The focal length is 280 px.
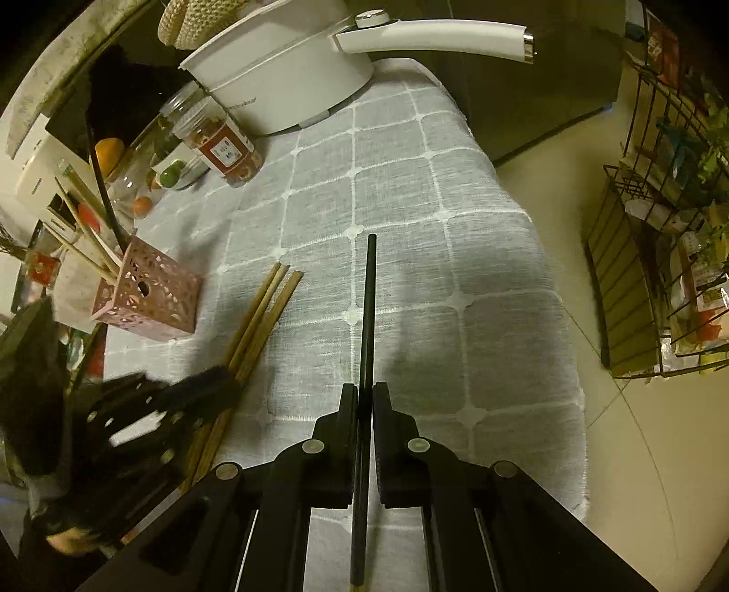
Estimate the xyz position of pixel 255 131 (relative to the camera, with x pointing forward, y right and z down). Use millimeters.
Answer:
(289, -147, -250)

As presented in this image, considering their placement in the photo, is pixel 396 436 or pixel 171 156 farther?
pixel 171 156

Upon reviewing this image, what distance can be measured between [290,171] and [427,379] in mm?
254

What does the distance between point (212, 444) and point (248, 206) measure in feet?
0.80

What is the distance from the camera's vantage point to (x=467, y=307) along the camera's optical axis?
0.540 feet

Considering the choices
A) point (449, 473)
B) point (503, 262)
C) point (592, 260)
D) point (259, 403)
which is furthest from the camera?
point (592, 260)

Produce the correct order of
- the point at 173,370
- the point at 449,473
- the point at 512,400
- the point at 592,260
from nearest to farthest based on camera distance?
1. the point at 449,473
2. the point at 512,400
3. the point at 173,370
4. the point at 592,260

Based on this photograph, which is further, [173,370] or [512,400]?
[173,370]

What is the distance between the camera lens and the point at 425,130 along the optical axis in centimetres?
22.2

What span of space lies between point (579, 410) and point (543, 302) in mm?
70

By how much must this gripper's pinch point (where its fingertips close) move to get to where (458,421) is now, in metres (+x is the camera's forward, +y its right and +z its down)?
(0.016, 0.050, 0.021)

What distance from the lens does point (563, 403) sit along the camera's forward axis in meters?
0.13

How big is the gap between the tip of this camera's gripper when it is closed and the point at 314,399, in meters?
0.06

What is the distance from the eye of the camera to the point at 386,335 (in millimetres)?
177

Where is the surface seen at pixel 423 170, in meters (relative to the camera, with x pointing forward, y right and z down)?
(0.207, 0.048, -0.126)

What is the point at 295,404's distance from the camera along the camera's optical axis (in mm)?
183

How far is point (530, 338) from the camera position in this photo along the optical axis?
5.71 inches

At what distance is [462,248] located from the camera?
0.582ft

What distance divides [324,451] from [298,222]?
21.1 centimetres

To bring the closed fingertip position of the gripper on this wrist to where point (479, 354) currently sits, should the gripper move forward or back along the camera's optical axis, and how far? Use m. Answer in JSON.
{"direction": "forward", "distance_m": 0.024}

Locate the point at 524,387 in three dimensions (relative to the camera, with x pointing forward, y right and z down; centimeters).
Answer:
(13.8, 8.9, 3.8)

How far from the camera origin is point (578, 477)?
107mm

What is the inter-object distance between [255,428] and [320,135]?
0.31 m

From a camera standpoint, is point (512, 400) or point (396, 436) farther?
point (512, 400)

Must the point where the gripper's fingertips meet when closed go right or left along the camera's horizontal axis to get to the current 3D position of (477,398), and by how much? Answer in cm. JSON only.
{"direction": "right", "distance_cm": 6.2}

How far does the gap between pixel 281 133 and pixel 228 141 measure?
0.09 meters

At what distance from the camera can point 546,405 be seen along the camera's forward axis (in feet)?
0.43
